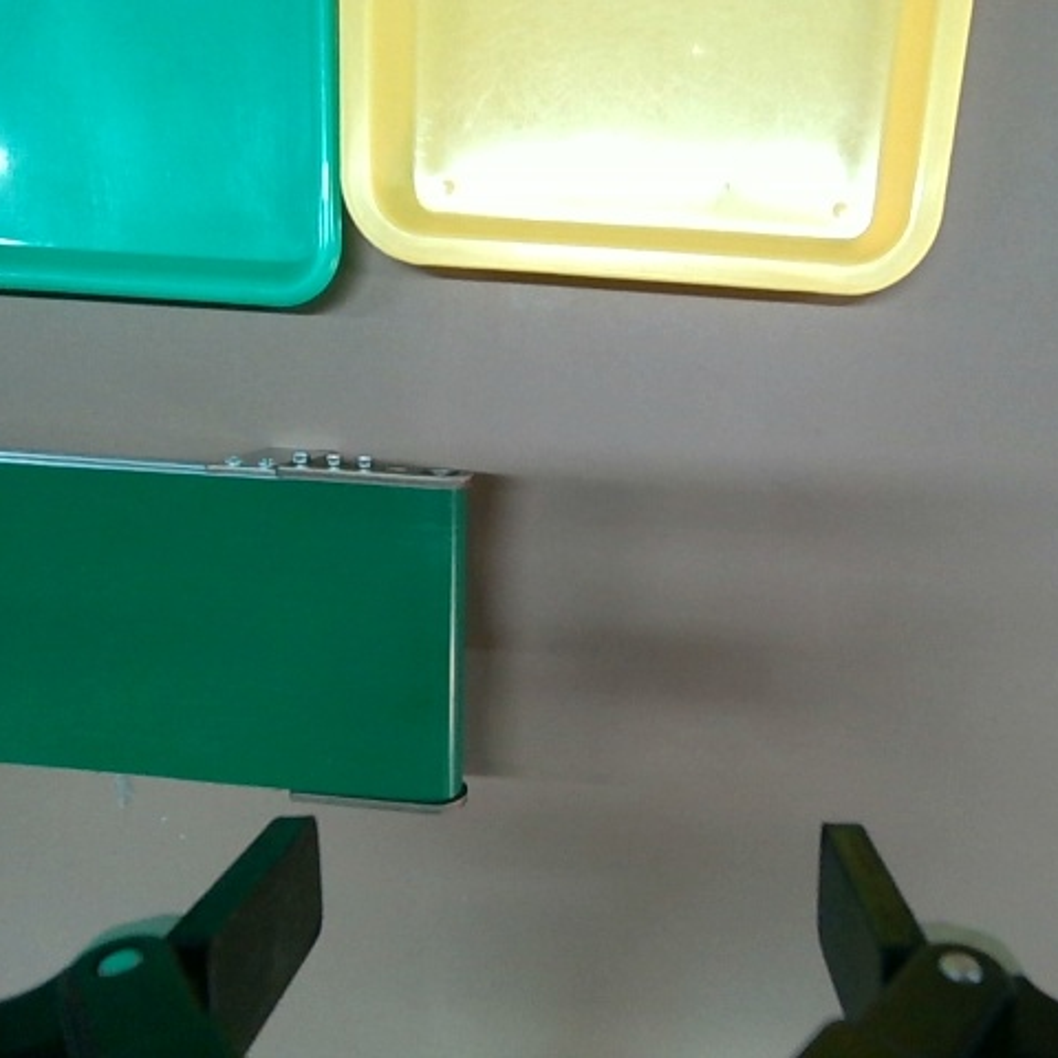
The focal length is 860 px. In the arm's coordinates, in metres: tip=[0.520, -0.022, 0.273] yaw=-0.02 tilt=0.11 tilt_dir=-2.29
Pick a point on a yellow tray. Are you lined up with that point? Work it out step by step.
Yellow tray: at (757, 144)
Going straight down, the gripper lands at: (644, 543)
Gap right in the picture ≈ 0.052 m
Gap up in the picture ≈ 0.188 m
Picture right, in the arm's axes = (cos(yaw), sin(yaw)) = (cos(-0.02), sin(-0.02)) = (1.000, -0.020)
Picture up, in the arm's axes = (-sin(yaw), cos(yaw)) = (0.020, 1.000)
Move = gap right × picture right + gap up × picture up = 0.052 × (1.000, -0.020) + 0.188 × (0.020, 1.000) = (0.056, 0.187) m
Goal = tip + move = (0.520, -0.022) + (0.056, 0.187) = (0.576, 0.165) m
Length of the move = √(0.056² + 0.187²) = 0.195 m
Lined up (within 0.02 m)? 0.195 ≥ 0.02, so no
